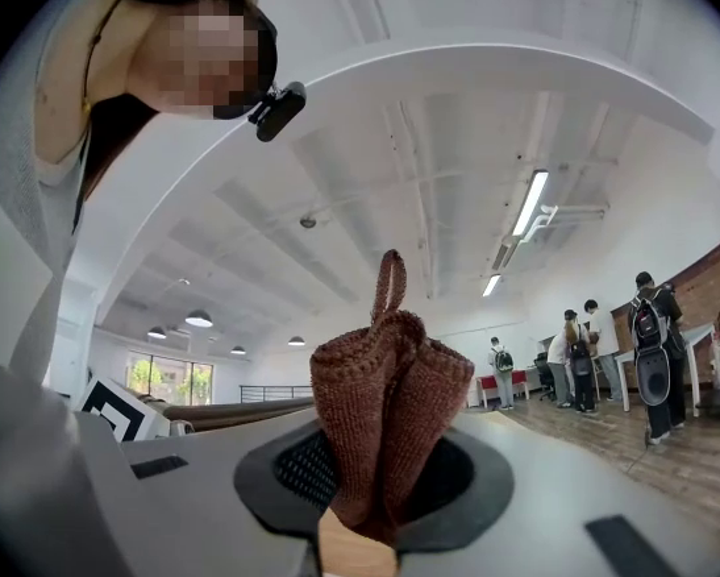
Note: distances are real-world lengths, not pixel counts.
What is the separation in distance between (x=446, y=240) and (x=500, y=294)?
11.562ft

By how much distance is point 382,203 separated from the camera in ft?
10.11

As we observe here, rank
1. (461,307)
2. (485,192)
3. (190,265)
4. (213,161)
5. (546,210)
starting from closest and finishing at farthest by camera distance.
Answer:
1. (213,161)
2. (546,210)
3. (485,192)
4. (190,265)
5. (461,307)

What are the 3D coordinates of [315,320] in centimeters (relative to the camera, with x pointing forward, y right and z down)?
(740.0, -169.9, 120.7)

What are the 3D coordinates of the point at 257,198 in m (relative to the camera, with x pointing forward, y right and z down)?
(2.836, -1.595, -1.411)

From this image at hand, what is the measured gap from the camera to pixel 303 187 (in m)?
2.75

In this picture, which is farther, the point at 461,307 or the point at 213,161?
the point at 461,307

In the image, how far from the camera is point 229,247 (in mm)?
3705

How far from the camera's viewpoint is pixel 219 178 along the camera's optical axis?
3.525ft

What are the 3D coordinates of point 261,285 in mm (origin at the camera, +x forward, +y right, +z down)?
(5019, -2600, -113)

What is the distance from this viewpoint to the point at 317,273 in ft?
16.08

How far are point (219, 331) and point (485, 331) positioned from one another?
9446 millimetres

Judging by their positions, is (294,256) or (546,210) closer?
(546,210)

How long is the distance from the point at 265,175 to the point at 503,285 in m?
6.64

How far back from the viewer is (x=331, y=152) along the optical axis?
2283 millimetres

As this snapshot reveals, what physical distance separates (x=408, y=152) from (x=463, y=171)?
0.86 m

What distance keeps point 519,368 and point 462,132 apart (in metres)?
6.28

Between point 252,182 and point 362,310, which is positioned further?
point 362,310

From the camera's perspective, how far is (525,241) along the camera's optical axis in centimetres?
274.7

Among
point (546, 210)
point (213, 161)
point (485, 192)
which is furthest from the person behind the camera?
point (485, 192)

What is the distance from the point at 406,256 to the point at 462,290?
3.04 metres

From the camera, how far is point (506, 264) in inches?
134.39

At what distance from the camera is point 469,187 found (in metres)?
2.69
